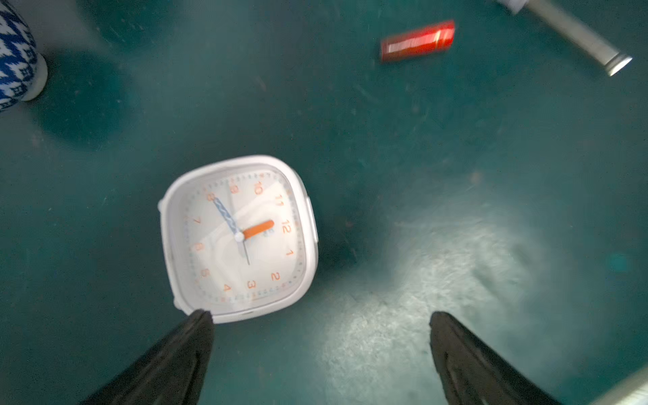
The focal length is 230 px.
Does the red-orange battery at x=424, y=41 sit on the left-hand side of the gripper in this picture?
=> no
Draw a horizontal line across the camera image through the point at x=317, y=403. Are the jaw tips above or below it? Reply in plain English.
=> The jaw tips appear above the point at x=317, y=403 in the camera image.
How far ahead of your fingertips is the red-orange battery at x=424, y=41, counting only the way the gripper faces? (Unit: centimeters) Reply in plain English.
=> The forward offset of the red-orange battery at x=424, y=41 from the gripper's fingertips along the approach axis is 12.0 cm.
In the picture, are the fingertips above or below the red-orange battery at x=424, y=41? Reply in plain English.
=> The fingertips appear below the red-orange battery at x=424, y=41 in the picture.
